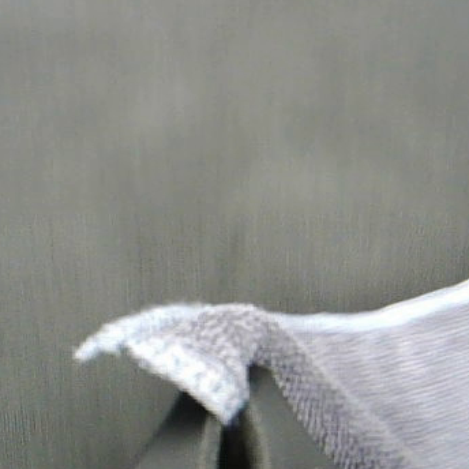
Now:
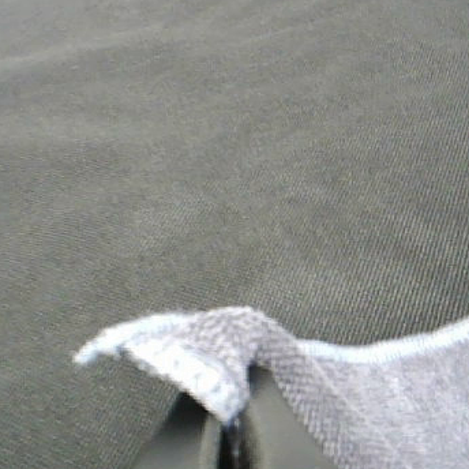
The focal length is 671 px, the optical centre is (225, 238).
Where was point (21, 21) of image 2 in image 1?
out of view
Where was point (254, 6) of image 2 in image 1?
out of view
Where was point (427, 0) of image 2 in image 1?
out of view
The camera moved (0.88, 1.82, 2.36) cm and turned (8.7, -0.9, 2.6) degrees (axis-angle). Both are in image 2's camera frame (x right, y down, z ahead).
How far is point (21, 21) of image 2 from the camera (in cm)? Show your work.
In image 1: out of view, so can't triangulate
Depth ≈ 43.5 cm
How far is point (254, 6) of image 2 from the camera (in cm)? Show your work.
In image 1: out of view, so can't triangulate
Depth ≈ 42.1 cm
